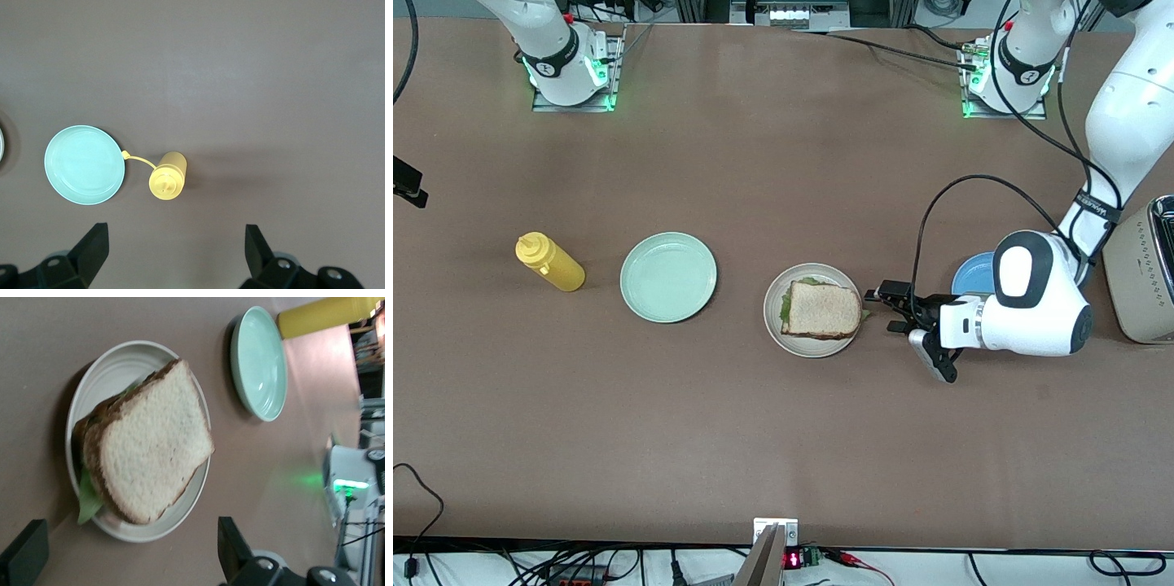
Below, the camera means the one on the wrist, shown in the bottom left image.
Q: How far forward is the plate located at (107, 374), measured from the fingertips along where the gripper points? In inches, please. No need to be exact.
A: Approximately 5 in.
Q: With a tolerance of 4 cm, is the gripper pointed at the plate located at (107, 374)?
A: No.
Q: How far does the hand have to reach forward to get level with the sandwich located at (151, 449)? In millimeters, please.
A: Approximately 79 mm.
